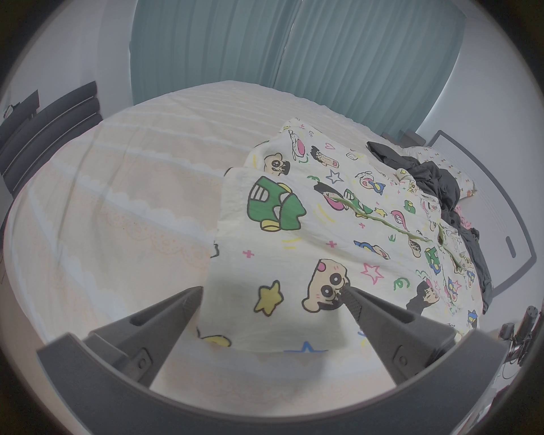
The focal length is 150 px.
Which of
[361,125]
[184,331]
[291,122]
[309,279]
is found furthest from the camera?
[361,125]

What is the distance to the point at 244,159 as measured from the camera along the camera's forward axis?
0.613 feet

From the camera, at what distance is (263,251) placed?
10.2cm

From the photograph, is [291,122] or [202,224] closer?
[202,224]

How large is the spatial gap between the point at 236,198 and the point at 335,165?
0.207 meters

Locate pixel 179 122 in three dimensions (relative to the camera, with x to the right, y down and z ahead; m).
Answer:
(-0.175, -0.182, 0.223)

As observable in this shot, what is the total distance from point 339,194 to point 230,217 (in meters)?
0.141

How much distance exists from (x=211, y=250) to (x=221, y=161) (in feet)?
0.396

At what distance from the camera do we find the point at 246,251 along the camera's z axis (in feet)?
0.324

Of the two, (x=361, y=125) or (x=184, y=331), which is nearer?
(x=184, y=331)

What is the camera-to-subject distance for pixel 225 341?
6.7 centimetres

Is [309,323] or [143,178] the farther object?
[143,178]

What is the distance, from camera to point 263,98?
53.5cm

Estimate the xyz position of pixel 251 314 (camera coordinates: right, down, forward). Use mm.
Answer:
(-12, 58, 79)

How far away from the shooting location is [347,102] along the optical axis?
1093 mm

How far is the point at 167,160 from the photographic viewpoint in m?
0.150

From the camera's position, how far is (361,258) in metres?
0.119

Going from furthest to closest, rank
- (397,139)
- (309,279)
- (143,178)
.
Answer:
(397,139), (143,178), (309,279)

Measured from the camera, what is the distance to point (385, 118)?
1.160 metres

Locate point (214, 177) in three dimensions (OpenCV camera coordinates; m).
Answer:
(-0.061, -0.044, 0.152)

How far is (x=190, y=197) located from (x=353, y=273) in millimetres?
161

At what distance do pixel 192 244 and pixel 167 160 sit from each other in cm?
12.5

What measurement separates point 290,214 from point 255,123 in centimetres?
27.5
